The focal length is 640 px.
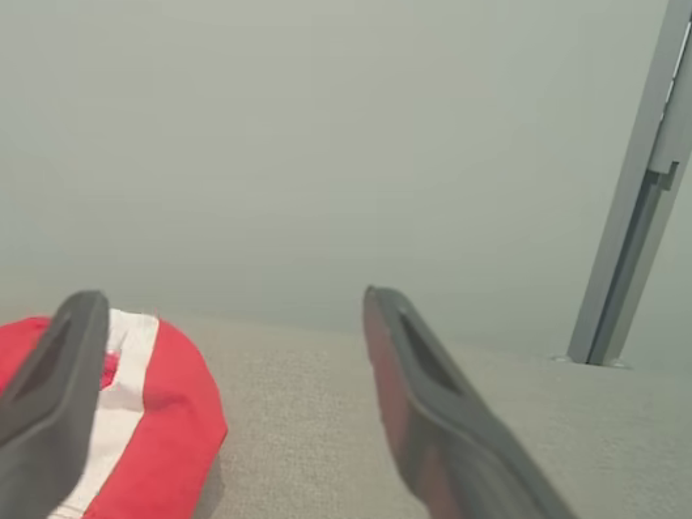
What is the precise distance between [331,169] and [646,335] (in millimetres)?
454

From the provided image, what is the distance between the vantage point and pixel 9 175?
0.734 meters

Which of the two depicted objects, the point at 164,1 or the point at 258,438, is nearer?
the point at 258,438

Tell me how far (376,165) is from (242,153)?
0.514 feet

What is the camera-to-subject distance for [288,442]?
1.210 feet

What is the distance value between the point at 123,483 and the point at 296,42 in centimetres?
55.7

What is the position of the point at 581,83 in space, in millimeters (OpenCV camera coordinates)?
(256, -195, 755)

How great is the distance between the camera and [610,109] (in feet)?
2.515

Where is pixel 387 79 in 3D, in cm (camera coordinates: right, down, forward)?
(4.4, -20.2, 73.6)

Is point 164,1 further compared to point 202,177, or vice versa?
point 202,177

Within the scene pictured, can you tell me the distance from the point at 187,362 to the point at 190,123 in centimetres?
45.7

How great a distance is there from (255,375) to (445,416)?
37.3 centimetres

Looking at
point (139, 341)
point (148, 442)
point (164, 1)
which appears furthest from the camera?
point (164, 1)

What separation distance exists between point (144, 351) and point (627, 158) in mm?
640

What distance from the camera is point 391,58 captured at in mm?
729

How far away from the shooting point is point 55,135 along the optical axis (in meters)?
0.723

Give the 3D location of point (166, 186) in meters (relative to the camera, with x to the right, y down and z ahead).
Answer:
(-0.216, -0.089, 0.755)

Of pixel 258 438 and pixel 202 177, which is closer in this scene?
pixel 258 438

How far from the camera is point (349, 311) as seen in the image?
32.41 inches

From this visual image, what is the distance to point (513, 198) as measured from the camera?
2.597 feet

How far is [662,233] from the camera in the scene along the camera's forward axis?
82.5cm

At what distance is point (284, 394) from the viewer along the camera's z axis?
421mm

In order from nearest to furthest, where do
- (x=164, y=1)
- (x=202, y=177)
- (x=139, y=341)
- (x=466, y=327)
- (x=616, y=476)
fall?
(x=139, y=341) → (x=616, y=476) → (x=164, y=1) → (x=202, y=177) → (x=466, y=327)
